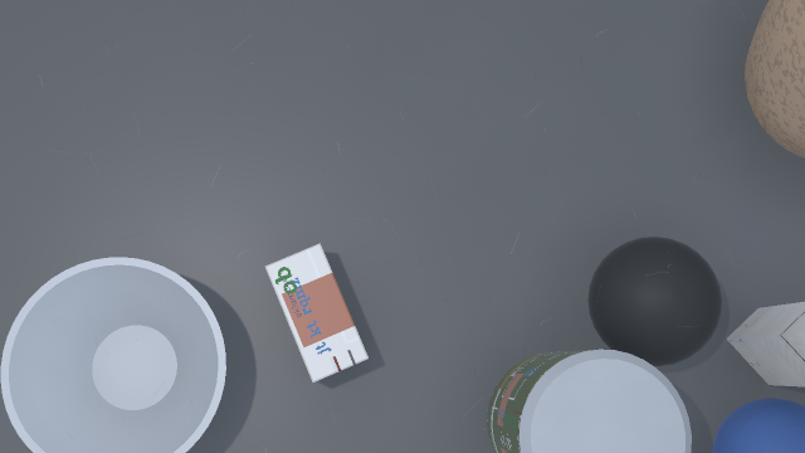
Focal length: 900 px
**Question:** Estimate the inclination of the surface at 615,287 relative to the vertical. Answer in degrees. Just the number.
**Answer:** 38

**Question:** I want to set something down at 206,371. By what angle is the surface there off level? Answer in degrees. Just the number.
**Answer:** 56

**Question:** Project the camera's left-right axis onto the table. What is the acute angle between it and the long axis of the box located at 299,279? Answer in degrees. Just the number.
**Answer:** 67

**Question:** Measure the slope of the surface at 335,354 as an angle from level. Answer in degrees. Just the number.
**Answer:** 0

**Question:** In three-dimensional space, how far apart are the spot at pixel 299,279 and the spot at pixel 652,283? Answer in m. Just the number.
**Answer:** 0.174

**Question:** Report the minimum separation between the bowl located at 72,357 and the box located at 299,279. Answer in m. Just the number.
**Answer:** 0.033

